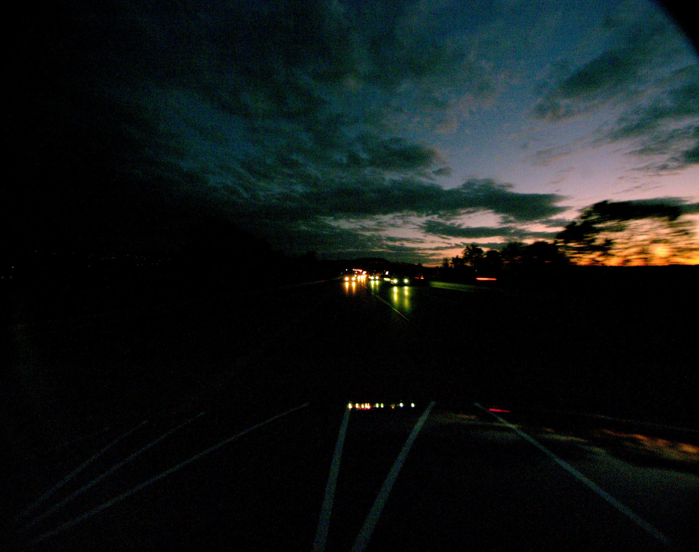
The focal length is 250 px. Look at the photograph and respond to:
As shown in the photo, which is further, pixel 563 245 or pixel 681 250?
pixel 563 245

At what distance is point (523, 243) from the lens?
47.5 m

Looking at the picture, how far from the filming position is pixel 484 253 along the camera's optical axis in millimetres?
63236

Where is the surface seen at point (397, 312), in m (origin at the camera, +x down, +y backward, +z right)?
(1.45, -10.70, 2.05)

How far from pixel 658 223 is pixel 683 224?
5.53 feet

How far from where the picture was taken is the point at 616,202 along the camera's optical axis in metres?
29.4

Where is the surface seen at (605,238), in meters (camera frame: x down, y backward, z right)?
(-5.69, -34.94, 36.22)

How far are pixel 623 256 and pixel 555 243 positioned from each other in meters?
12.7

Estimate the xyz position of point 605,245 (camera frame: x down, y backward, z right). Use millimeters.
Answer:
(-4283, -31381, 32496)

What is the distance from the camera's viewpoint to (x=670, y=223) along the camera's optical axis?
24286 millimetres

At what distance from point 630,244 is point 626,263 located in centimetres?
447

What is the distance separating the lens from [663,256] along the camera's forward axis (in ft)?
91.5

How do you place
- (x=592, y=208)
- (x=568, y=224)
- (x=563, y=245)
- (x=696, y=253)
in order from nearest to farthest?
(x=696, y=253), (x=592, y=208), (x=568, y=224), (x=563, y=245)

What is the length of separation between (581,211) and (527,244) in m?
14.0

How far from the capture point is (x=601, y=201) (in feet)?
100.0

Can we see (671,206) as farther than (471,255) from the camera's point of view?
No

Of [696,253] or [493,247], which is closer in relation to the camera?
[696,253]

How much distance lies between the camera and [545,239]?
42.3m

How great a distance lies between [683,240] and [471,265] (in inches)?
1664

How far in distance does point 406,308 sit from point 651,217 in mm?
33331

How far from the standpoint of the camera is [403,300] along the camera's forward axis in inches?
609

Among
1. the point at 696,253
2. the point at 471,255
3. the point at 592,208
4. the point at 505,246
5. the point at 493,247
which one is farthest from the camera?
the point at 471,255

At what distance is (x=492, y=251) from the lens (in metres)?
57.1
